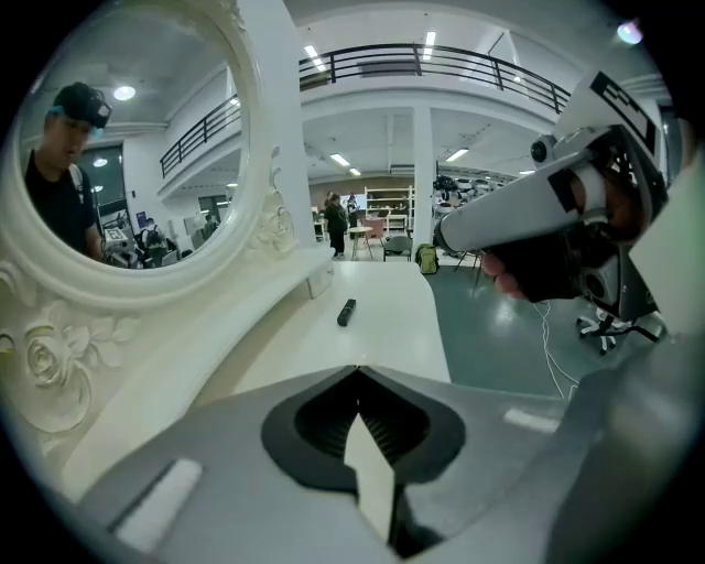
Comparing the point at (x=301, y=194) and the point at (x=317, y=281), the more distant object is the point at (x=301, y=194).
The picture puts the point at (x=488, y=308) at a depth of 58 inches.
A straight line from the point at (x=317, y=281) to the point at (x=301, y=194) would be 17 inches long.
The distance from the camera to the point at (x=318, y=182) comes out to 167 inches.
